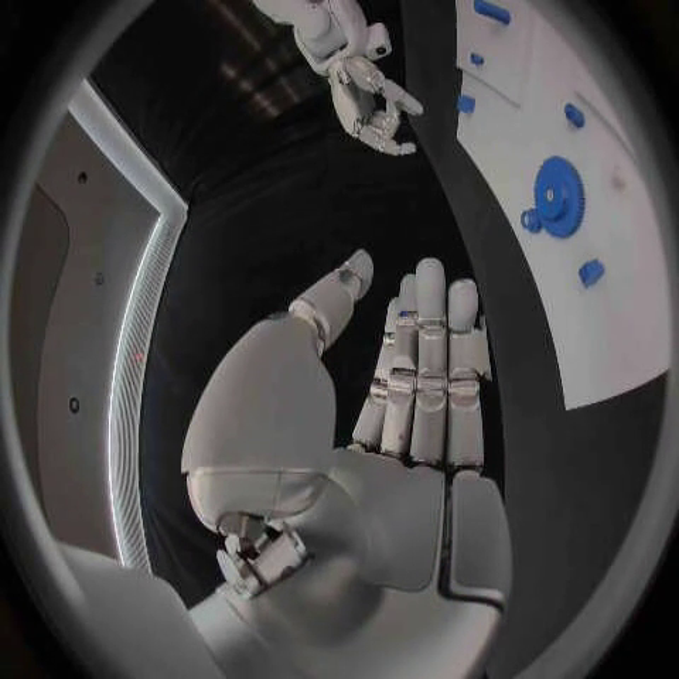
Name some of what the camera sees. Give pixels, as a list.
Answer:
- gear [562, 195]

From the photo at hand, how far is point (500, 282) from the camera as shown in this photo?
244mm

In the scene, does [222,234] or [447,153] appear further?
[222,234]

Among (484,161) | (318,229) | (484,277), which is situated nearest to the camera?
(484,161)

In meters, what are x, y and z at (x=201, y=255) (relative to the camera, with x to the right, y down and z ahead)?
(-1.034, -0.500, 1.141)

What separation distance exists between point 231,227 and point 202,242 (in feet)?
1.134

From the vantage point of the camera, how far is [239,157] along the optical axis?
1.252 meters

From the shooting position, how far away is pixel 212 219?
48.50 inches

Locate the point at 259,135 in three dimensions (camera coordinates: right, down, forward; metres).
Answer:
(-0.667, -1.321, 1.127)

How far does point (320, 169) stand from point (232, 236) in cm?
63.9

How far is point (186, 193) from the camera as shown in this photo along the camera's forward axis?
1.508 metres

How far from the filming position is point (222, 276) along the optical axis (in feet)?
3.198

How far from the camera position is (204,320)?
938 millimetres

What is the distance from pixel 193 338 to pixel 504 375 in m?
1.327

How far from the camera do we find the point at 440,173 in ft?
1.306

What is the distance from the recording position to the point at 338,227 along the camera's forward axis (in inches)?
30.91

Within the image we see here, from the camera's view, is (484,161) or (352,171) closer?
(484,161)

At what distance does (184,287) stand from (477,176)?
65.06 inches
